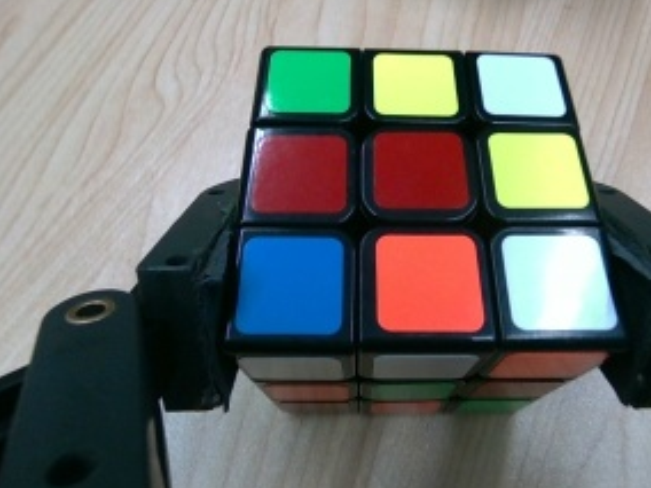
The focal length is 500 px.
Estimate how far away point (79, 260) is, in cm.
13.7
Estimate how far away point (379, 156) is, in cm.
8.5
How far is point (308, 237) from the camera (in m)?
0.079
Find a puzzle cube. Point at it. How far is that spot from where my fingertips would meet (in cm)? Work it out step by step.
Where the fingertips would meet: at (393, 205), depth ≈ 10.8 cm
Puzzle cube: at (418, 207), depth ≈ 8.1 cm
Forward = object depth − fingertip depth = 8.1 − 10.8 = -2.7 cm
Right of the fingertips ≈ 0.3 cm
Down from the fingertips ≈ 0.1 cm
Straight-line distance = √(forward² + right² + down²) = √((-2.7)² + 0.3² + 0.1²) = 2.7 cm
